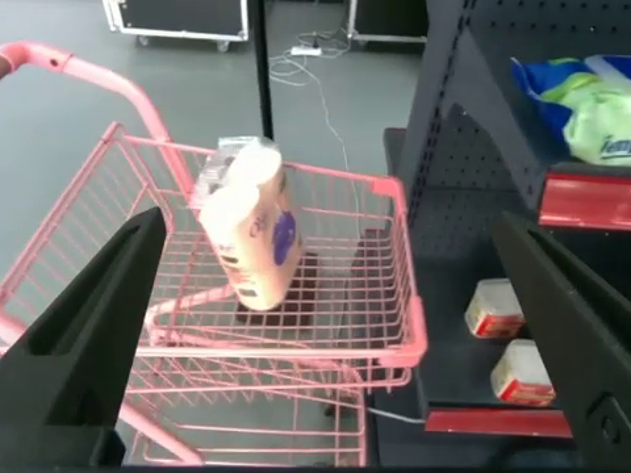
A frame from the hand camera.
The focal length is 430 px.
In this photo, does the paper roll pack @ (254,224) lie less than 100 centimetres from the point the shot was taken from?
yep
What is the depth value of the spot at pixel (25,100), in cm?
215 centimetres
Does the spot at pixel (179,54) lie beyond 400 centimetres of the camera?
nope
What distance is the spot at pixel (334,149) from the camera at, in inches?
79 inches
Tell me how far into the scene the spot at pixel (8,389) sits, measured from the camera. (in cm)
7 centimetres
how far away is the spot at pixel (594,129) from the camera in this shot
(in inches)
12 inches
